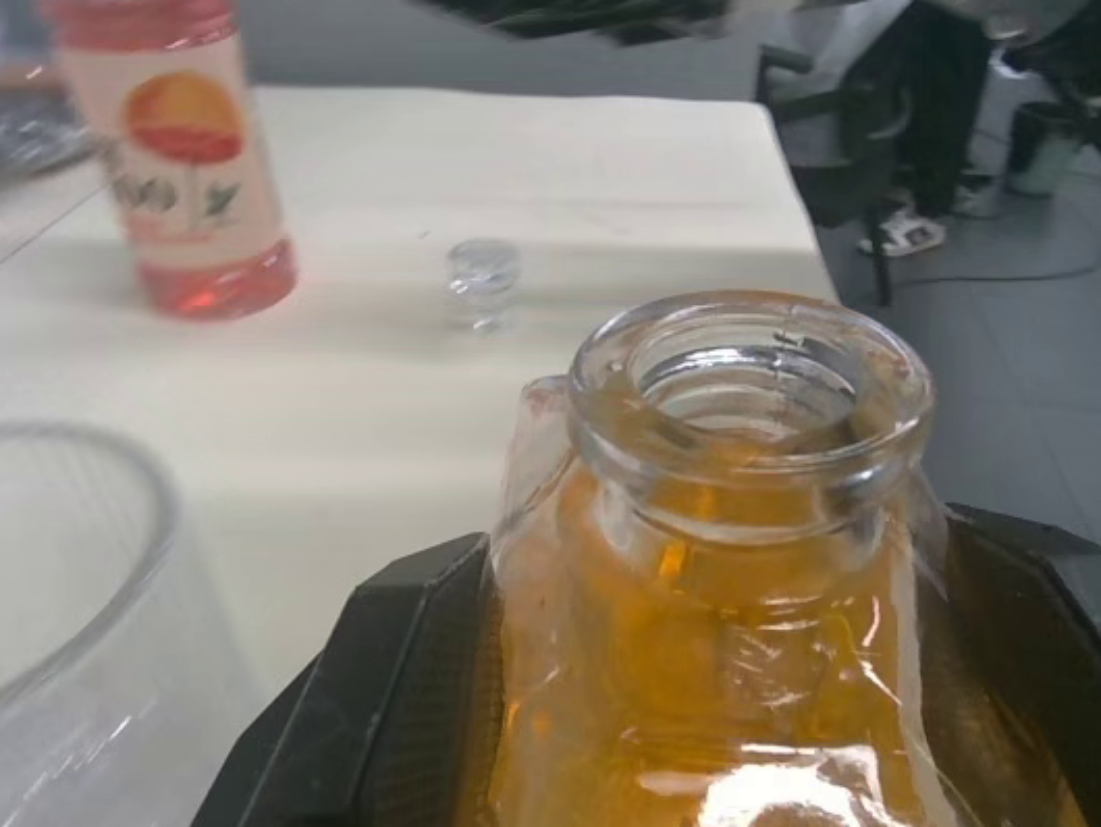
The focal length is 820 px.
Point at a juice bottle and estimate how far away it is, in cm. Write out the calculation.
Position in the image: (148, 44)
Edges: (102, 153), (254, 118)
Span in pixels = √((254 − 102)² + (153 − 118)²) = 156 px
Real span ≈ 5.6 cm
Depth = focal length × real span ÷ span in pixels = 820 × 5.6 ÷ 156 = 29.4 cm
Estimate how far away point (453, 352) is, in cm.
33.0
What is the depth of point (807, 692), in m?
0.074
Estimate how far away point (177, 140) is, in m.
0.303
